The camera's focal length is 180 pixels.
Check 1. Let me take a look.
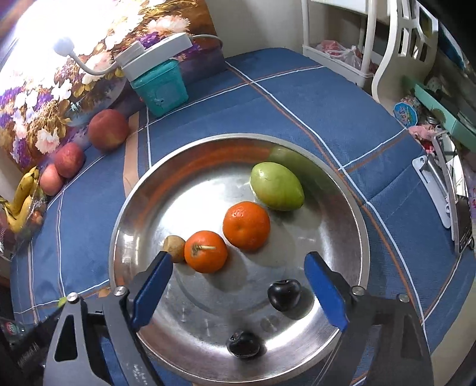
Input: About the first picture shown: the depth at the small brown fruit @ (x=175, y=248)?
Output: Roughly 0.151 metres
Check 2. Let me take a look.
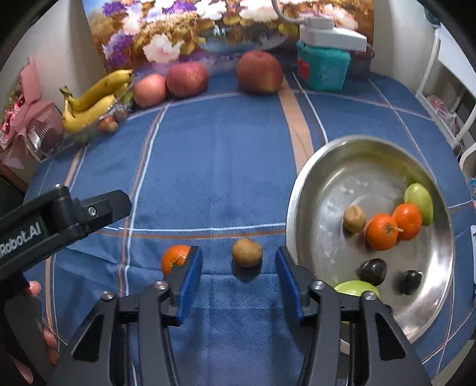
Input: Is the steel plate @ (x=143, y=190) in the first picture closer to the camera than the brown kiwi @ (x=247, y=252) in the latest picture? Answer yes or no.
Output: No
